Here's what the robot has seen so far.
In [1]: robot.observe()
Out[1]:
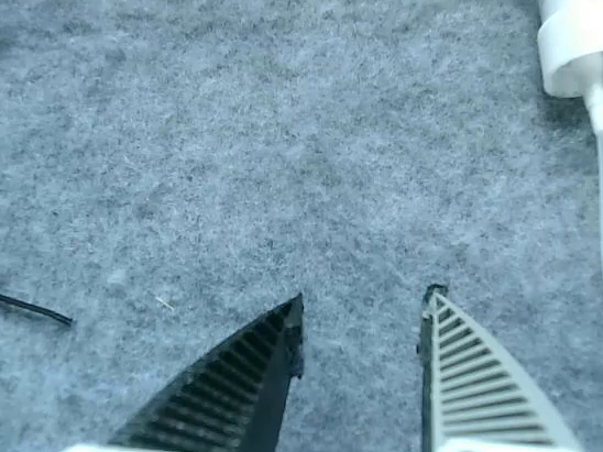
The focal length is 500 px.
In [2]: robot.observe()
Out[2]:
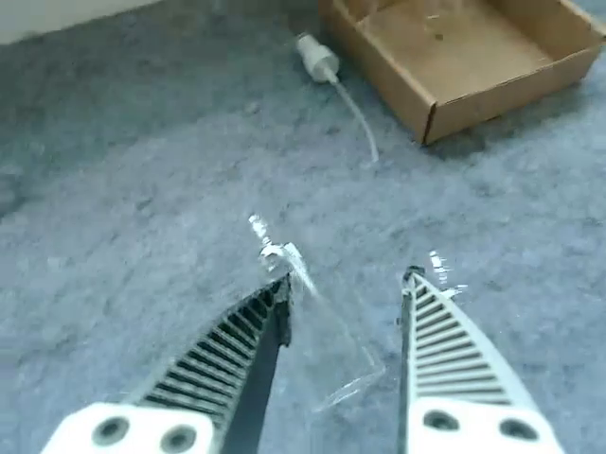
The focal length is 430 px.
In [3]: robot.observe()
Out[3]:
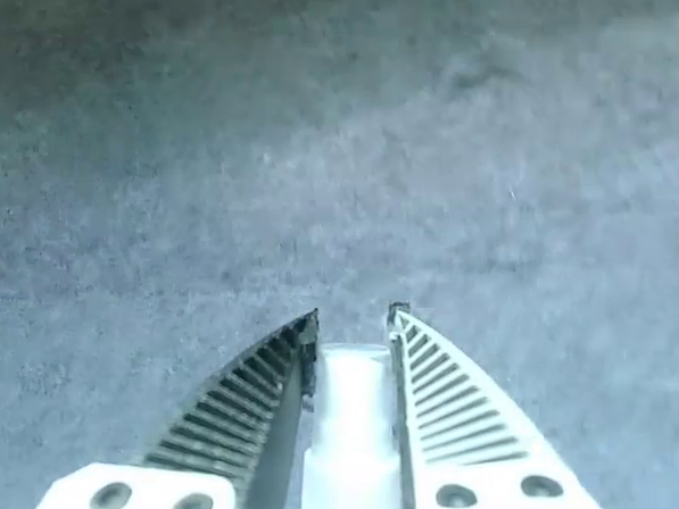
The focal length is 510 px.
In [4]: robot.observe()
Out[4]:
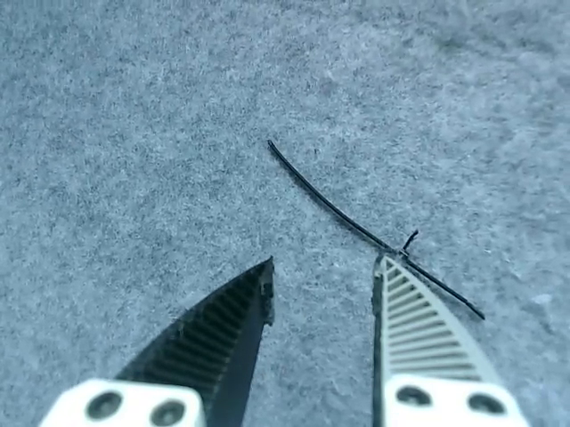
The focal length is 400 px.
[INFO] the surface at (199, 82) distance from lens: 0.200 metres.
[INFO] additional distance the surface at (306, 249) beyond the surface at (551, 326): 0.034 metres.
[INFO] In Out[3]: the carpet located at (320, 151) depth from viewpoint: 0.313 metres.
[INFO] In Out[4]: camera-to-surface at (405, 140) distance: 0.159 metres.
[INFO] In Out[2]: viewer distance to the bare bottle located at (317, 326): 0.246 metres.
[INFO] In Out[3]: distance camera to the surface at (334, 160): 0.310 metres.
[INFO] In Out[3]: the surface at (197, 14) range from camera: 0.345 metres.
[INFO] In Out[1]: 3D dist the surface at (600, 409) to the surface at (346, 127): 0.100 metres.
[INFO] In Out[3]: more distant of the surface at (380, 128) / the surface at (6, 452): The surface at (6, 452).
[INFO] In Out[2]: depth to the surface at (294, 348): 0.240 metres.
